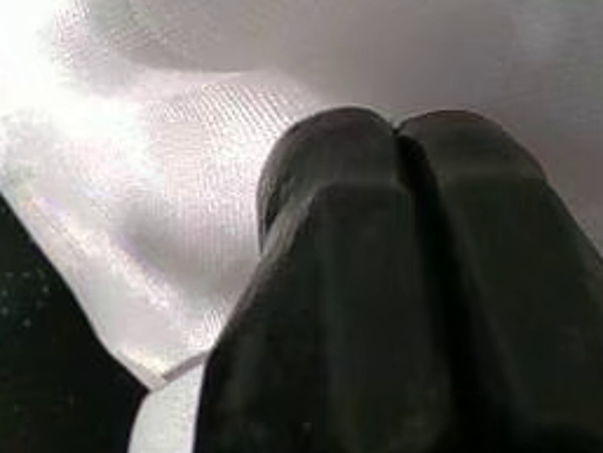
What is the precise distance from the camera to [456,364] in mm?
65

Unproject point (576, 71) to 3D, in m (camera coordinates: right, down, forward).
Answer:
(0.026, -0.015, 0.089)

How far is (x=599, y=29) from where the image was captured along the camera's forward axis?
0.281ft

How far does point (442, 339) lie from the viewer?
0.064m

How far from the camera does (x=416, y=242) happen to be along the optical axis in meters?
0.069

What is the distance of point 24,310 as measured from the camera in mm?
619

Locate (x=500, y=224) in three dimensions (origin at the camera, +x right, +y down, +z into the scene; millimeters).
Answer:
(14, 0, 69)

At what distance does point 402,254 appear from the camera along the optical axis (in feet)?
0.217

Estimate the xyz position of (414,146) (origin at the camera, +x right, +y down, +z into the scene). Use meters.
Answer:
(0.009, -0.007, 0.078)

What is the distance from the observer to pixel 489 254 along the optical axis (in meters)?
0.067

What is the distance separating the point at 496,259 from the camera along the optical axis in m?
0.066

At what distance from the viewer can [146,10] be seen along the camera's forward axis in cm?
12.2
